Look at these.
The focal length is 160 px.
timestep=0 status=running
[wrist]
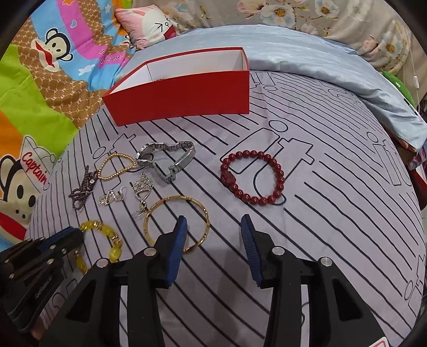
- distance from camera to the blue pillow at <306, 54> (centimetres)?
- 34.9 cm
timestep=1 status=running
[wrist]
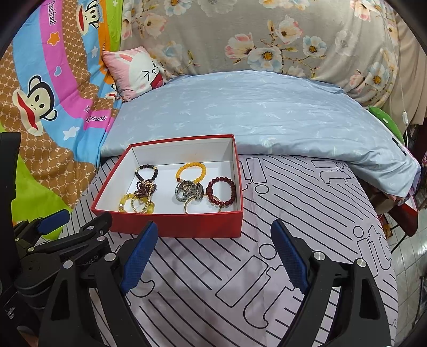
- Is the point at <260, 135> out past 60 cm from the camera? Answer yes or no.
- No
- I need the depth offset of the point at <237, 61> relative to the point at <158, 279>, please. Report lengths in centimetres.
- 64.9 cm
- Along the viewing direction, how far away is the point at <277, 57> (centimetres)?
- 76.6 cm
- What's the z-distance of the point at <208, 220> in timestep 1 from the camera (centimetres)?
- 19.5 cm
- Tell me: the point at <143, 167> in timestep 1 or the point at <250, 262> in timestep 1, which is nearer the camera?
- The point at <250, 262> in timestep 1
